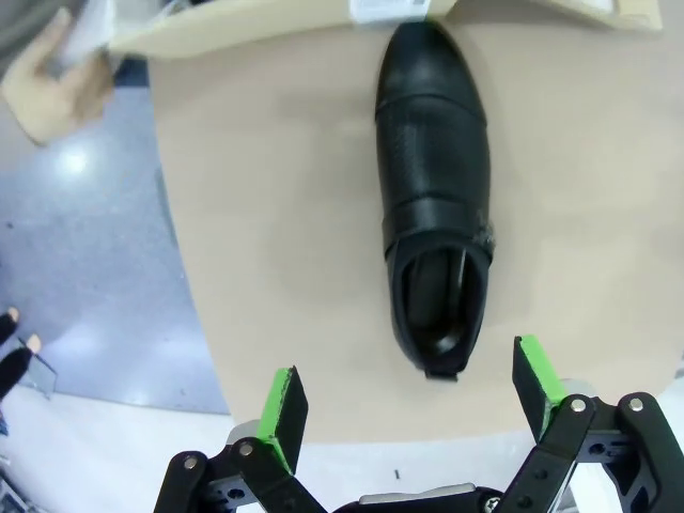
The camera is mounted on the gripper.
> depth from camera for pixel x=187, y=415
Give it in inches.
Depth: 67.9in.
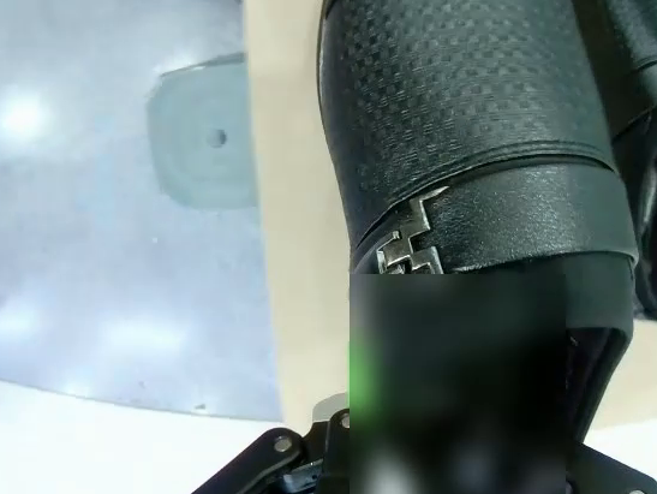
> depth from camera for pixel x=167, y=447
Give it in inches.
Depth: 65.3in.
